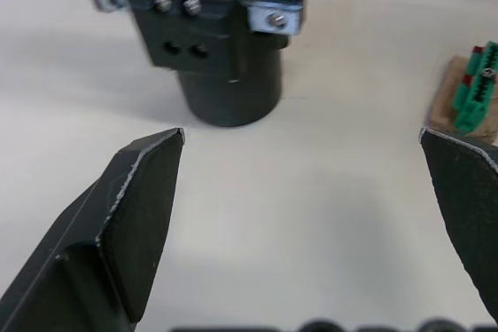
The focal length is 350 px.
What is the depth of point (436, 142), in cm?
9.2
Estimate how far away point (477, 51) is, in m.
0.163
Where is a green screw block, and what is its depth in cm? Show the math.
Position in the image: (473, 97)
Opposite edges: (461, 81), (492, 92)
Size in the image = √((492 - 461)² + (92 - 81)²) = 33 px
True size ≈ 1.4 cm
Depth = focal length · true size / size in the image = 350 · 1.4 / 33 = 14.8 cm
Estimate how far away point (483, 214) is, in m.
0.073
